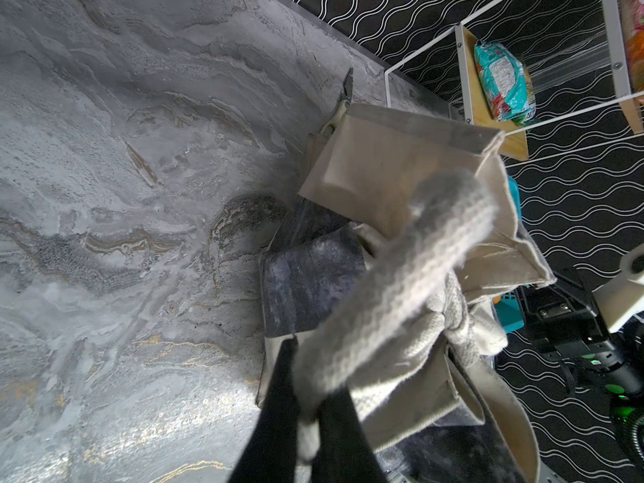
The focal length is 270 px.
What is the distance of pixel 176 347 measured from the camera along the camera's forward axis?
30.1 centimetres

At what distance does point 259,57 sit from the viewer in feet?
1.278

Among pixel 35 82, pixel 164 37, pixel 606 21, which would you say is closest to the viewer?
pixel 35 82

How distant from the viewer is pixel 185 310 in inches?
12.16

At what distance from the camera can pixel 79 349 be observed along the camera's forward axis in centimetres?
25.1

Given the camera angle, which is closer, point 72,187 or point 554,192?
point 72,187

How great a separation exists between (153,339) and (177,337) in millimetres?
23

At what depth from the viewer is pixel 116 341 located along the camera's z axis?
26.8 cm

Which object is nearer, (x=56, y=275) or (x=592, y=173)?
(x=56, y=275)

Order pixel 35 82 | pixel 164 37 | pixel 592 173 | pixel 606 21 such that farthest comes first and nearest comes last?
pixel 592 173, pixel 606 21, pixel 164 37, pixel 35 82

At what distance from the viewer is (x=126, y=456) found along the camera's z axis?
270mm

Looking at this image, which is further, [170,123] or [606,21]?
[606,21]

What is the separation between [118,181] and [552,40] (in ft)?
2.812

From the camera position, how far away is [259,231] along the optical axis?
1.220 ft

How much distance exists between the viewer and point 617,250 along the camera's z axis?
61.1cm

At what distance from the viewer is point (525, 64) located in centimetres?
65.1

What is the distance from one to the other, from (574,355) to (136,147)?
526 millimetres

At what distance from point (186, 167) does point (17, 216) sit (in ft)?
0.499

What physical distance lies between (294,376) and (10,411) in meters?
0.310

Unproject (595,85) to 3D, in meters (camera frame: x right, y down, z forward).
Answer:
(0.639, -0.339, 0.633)

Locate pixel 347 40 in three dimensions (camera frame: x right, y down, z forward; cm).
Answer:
(5.0, -37.5, 52.2)

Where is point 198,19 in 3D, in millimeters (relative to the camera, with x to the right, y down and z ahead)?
(-163, -273, 336)

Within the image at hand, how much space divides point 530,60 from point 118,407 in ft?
3.172
